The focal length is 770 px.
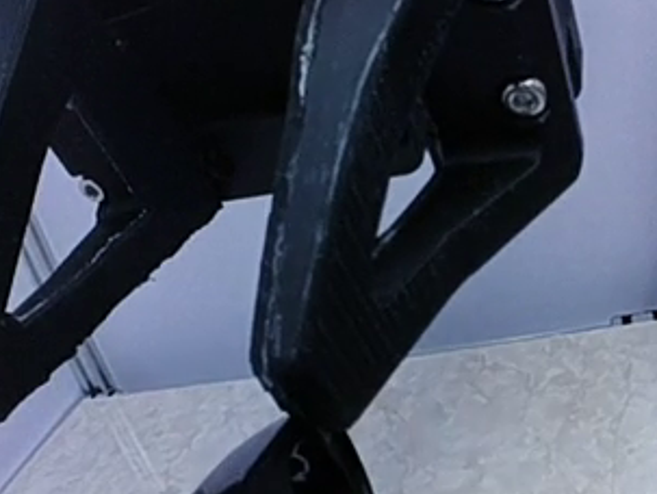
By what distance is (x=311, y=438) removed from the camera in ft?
0.293

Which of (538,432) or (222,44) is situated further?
(538,432)

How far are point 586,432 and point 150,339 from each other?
56.5 centimetres

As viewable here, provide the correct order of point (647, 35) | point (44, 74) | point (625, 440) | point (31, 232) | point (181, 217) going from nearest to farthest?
point (44, 74) → point (181, 217) → point (625, 440) → point (647, 35) → point (31, 232)

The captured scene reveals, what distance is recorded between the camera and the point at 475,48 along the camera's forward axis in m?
0.111

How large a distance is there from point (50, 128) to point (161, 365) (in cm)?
82.8

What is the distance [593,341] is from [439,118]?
557 mm

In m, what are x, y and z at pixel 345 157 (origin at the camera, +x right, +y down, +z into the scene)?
(0.002, -0.009, 0.078)

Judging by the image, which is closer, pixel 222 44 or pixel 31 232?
pixel 222 44

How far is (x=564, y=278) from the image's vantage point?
2.379ft

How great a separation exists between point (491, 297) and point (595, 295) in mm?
105

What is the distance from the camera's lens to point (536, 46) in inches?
4.25

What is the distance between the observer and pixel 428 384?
0.656 meters

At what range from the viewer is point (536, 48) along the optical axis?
10.8cm

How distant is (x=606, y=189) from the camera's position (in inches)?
26.67

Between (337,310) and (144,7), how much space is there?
0.277ft

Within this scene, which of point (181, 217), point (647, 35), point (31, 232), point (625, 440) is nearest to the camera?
point (181, 217)

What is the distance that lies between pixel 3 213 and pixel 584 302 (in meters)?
0.686

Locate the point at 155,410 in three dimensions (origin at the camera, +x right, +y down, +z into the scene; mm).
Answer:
(-189, 170, 796)

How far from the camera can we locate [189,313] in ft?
2.878

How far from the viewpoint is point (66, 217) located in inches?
34.71

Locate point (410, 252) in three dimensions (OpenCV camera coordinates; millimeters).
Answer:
(11, 1, 100)

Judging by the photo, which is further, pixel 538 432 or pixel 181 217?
pixel 538 432
